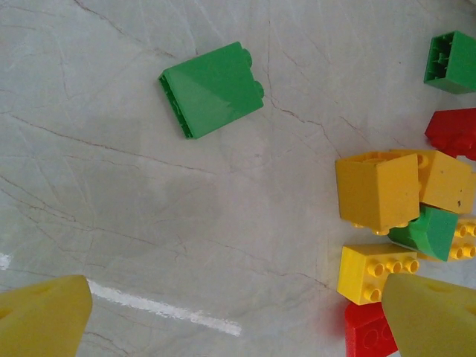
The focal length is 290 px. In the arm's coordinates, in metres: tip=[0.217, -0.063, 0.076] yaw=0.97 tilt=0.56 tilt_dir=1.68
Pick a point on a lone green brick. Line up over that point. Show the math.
Lone green brick: at (211, 89)
Where the gripper would land: (184, 239)
Offset right in the picture ≈ 0.009 m
Offset up in the picture ≈ 0.070 m
Picture right, in the arm's axes = (cos(yaw), sin(yaw)) = (cos(0.97), sin(0.97)) = (0.565, 0.825)
Picture up, in the arm's axes = (-sin(yaw), cos(yaw)) = (-0.825, 0.565)
Move = offset right × picture right + offset up × picture up = 0.009 × (0.565, 0.825) + 0.070 × (-0.825, 0.565) = (-0.053, 0.047) m
Target = tip + move = (0.217, -0.063) + (-0.053, 0.047) = (0.164, -0.016) m
Length of the move = √((-0.053)² + 0.047²) = 0.071 m
Lined up to begin with (within 0.02 m)? 0.071 ≥ 0.02, so no
